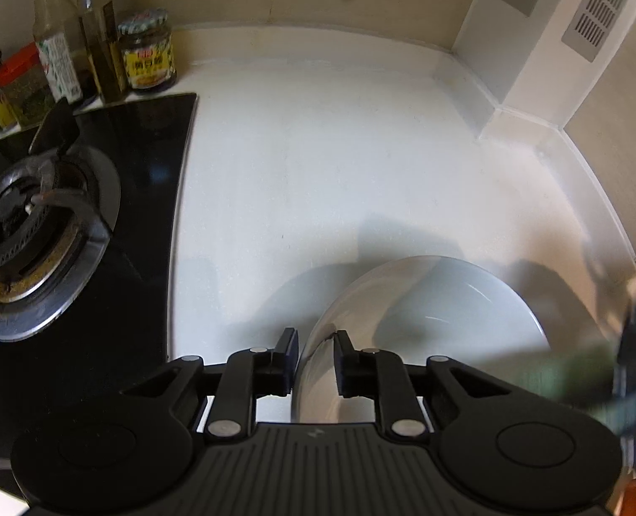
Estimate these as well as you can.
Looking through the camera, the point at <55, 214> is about 176 millimeters away.
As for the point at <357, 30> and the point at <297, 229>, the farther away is the point at <357, 30>.
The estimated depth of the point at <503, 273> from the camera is 265 millimeters.
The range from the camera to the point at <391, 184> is 288 millimeters.
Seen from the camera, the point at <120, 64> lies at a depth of 256 millimeters.
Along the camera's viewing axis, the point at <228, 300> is 212 millimeters out.
